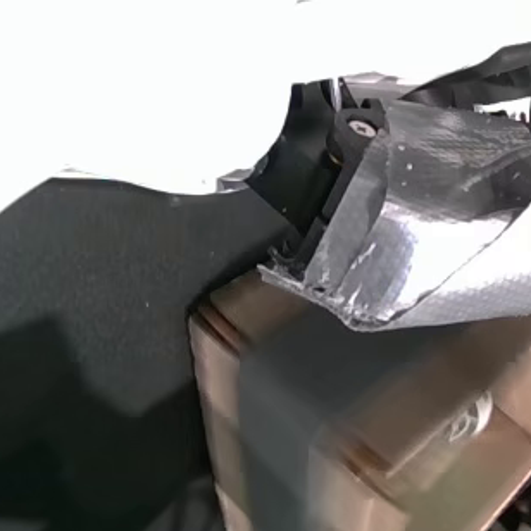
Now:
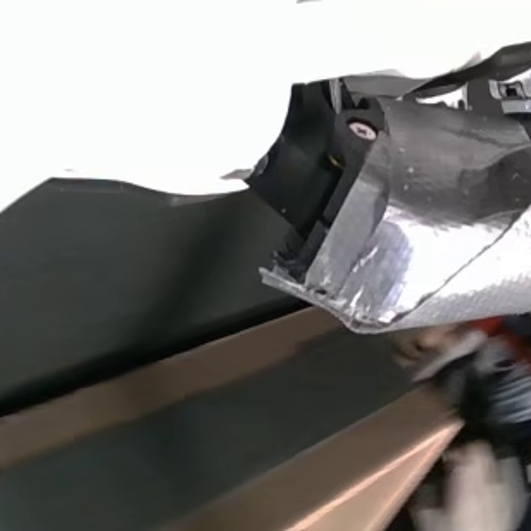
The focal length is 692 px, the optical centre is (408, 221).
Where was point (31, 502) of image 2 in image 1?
[283, 359]
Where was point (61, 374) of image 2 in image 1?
[265, 248]
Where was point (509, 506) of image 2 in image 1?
out of view
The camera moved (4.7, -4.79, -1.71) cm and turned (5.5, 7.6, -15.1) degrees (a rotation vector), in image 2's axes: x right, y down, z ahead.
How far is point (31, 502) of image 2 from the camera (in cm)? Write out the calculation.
Match in image 1: (283, 359)
Lens distortion: small
Without the rotation = (283, 359) rotated by (-5.5, -7.6, 15.1) degrees = (139, 383)
Disparity in y = 383 - 502 = -119 px
Pixels from centre = 383 - 221 = 162 px
Depth = (focal length × move down - pixels from centre × move ahead) / disparity = (692 × (-4.79) - 162 × (-1.71)) / (-119) = (-3314.68 - (-277.02)) / (-119) = -3037.66 / (-119) = 25.5 cm
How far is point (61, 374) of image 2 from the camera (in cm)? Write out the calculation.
Match in image 1: (265, 248)
Lens distortion: small
Without the rotation = (265, 248) rotated by (-5.5, -7.6, 15.1) degrees = (155, 264)
Disparity in y = 264 - 374 = -110 px
Pixels from centre = 264 - 221 = 43 px
Depth = (focal length × move down - pixels from centre × move ahead) / disparity = (692 × (-4.79) - 43 × (-1.71)) / (-110) = (-3314.68 - (-73.53)) / (-110) = -3241.15 / (-110) = 29.5 cm
